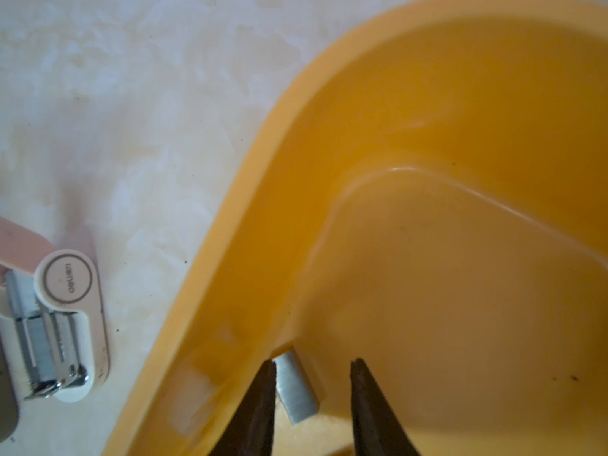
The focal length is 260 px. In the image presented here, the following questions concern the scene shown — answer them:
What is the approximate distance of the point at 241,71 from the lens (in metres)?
0.124

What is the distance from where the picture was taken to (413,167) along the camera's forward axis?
0.108 metres

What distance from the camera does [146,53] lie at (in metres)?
0.132

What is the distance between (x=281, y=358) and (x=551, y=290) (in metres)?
0.116

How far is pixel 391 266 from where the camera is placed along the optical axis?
4.31 inches

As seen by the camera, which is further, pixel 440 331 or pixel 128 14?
pixel 128 14

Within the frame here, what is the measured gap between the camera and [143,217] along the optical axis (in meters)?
0.129

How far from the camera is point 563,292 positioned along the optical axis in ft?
0.327

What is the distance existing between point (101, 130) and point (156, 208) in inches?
1.95

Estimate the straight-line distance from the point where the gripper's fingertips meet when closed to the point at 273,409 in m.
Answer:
0.016

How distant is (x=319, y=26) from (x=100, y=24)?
0.375 ft

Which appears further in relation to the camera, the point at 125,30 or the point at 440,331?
the point at 125,30

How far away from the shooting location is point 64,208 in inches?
5.34

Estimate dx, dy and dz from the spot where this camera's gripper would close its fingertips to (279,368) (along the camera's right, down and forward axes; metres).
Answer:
(-0.013, 0.008, 0.020)

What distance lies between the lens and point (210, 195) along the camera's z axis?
0.124 metres

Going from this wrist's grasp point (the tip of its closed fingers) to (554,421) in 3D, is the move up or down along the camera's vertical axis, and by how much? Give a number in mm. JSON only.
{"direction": "down", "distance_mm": 22}

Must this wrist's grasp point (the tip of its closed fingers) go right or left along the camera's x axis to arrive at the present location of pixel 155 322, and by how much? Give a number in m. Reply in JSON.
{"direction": "left", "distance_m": 0.074}

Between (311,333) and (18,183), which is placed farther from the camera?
(18,183)

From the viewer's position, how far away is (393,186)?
0.110 metres

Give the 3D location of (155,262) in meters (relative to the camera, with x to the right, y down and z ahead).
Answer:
(-0.073, 0.016, 0.128)

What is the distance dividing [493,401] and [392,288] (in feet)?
0.192

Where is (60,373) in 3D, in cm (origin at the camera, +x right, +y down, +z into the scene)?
(-10.7, 6.0, 11.5)

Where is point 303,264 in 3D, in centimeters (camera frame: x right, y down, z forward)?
(0.0, 1.5, 11.5)

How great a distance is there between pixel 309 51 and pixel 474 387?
0.156m

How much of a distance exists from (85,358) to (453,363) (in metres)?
0.165
